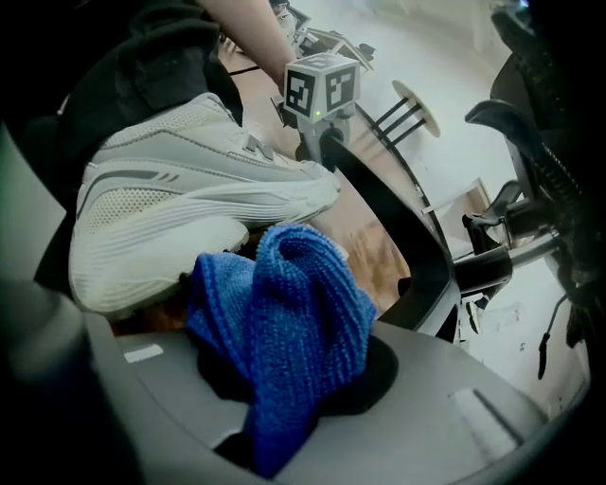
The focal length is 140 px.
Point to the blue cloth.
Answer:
(285, 323)

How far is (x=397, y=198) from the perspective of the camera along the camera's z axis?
0.584 ft

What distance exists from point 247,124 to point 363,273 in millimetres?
426

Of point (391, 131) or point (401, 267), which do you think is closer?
point (401, 267)

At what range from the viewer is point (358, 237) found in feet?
1.049

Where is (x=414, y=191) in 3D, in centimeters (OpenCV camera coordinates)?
(155.0, -61.2, 159.3)

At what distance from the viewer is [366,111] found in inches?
74.44

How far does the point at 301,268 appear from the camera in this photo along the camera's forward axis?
67 mm

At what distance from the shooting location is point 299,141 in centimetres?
35.7

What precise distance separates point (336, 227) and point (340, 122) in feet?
0.649

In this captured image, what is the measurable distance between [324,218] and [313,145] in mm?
136

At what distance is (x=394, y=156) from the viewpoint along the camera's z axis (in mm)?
1786

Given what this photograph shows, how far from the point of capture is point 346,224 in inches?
12.35

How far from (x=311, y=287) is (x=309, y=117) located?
0.642 ft

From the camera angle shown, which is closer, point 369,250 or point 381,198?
point 381,198

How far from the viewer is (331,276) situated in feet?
0.207

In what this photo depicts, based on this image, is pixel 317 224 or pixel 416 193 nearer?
pixel 317 224

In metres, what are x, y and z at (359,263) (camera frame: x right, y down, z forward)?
(0.124, 0.057, 0.285)
